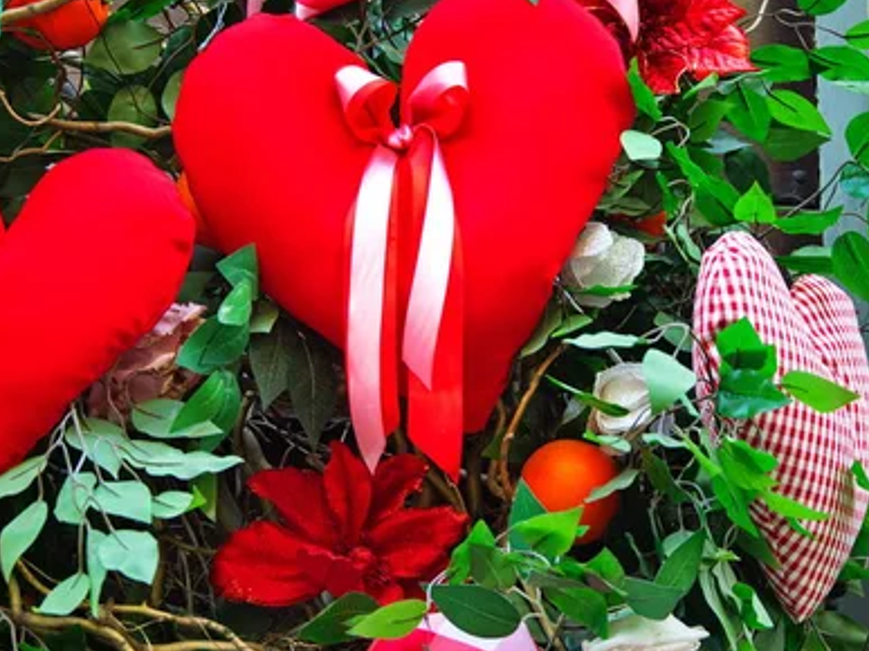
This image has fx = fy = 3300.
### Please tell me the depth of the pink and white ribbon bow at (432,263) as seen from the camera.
Approx. 2.62 m

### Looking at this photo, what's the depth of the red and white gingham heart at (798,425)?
Approx. 2.64 m

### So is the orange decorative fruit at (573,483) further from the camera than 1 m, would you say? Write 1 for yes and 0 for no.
1

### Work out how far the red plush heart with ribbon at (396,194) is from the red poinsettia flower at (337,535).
Approx. 0.28 m

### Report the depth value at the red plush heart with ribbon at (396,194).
Approx. 2.66 m

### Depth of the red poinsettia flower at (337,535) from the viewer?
Approx. 2.67 m

